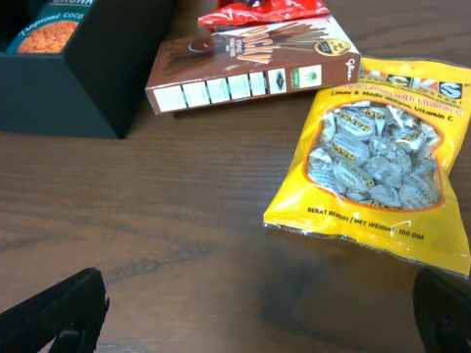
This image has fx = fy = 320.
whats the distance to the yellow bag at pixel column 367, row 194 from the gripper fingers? about 0.107 metres
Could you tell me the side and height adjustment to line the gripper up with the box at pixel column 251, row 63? 0.003 metres to the left, 0.050 metres up
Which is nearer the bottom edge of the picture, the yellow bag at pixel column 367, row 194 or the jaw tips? the jaw tips
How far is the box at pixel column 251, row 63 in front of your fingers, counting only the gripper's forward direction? about 0.158 metres
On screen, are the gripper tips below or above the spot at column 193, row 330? above
